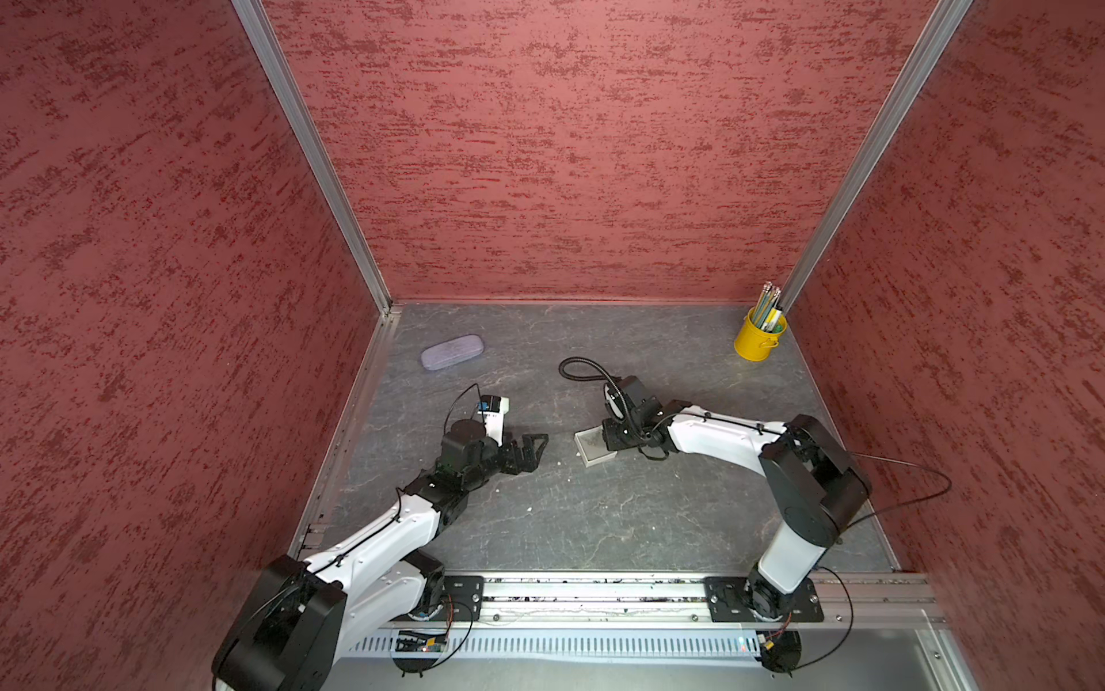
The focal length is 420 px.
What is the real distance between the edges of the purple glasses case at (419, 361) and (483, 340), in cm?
17.1
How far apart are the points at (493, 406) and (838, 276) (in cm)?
89.8
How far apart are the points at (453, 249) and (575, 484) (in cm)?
68.1
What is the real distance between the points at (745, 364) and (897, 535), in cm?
46.6
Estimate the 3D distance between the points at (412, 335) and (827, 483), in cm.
101.3
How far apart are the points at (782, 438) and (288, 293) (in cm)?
91.7
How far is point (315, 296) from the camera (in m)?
0.93
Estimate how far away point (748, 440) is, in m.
0.54
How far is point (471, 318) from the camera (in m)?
1.20
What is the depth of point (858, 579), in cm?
79.0
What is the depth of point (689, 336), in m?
1.16
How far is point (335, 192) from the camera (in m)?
0.97
